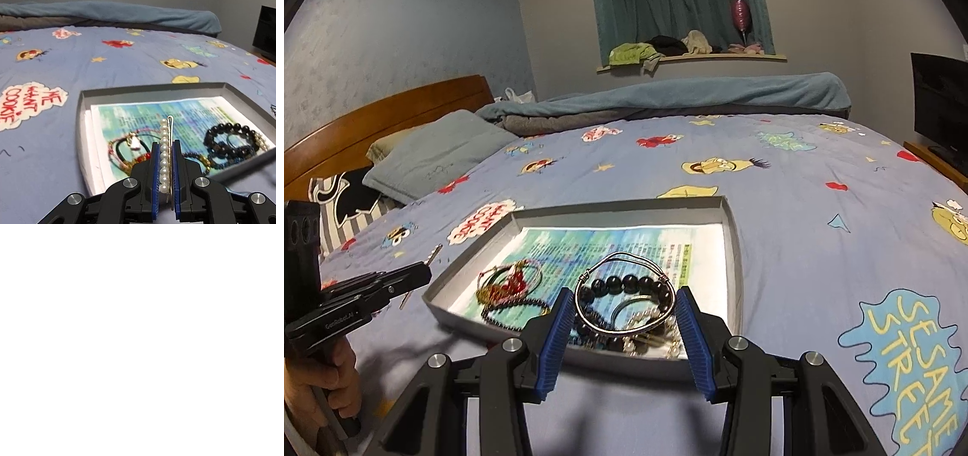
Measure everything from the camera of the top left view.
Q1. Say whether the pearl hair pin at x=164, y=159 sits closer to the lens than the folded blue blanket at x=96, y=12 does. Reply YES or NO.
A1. YES

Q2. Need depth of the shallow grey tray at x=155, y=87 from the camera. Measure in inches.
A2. The shallow grey tray at x=155, y=87 appears at a camera distance of 12 inches.

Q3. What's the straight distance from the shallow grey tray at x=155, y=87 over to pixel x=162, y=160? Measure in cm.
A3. The shallow grey tray at x=155, y=87 and pixel x=162, y=160 are 22 centimeters apart.

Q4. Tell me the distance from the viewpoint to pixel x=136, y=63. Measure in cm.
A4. Relative to the camera, pixel x=136, y=63 sits at a depth of 51 centimeters.

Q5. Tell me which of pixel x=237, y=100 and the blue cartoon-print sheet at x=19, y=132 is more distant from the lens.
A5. As for pixel x=237, y=100 and the blue cartoon-print sheet at x=19, y=132, the farther away is pixel x=237, y=100.

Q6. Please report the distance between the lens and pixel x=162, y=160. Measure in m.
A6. Relative to the camera, pixel x=162, y=160 sits at a depth of 0.11 meters.

